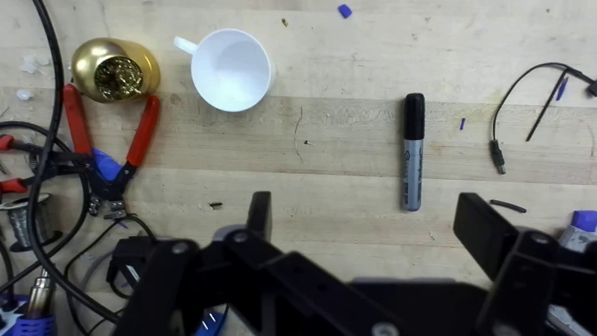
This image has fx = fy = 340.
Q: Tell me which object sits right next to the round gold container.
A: The white cup is right next to the gold container.
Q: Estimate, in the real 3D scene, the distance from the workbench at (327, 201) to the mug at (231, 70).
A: My estimate is 19.6 centimetres.
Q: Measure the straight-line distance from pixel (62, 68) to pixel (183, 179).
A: Straight line: 18.0 centimetres.
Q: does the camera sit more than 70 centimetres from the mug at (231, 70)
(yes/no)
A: No.
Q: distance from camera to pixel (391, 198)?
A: I'd estimate 42.3 centimetres.
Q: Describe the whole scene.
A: A light wooden work surface is seen from above, with a white cup and a marker lying in the open. Red-handled tools, black cables and a gold container of metallic wire are crowded on the left, and a short cable lies on the right. Dark gripper parts cover much of the bottom edge.
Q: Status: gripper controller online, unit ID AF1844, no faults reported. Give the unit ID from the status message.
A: AF1844
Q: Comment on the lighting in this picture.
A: Bright, with the gripper in shadow
